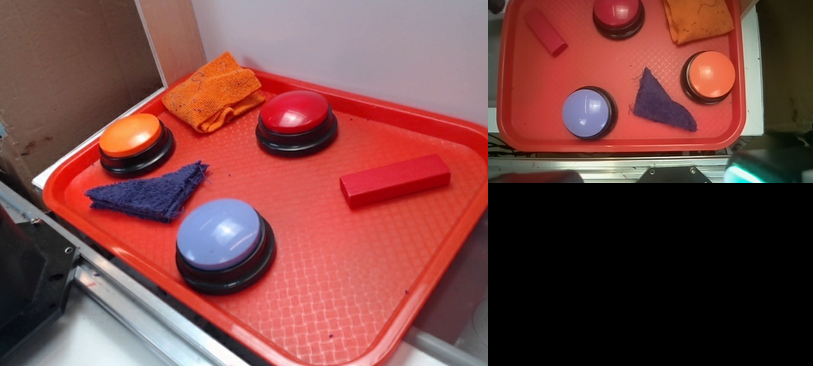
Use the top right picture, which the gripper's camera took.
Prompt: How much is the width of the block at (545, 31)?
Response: about 3.0cm

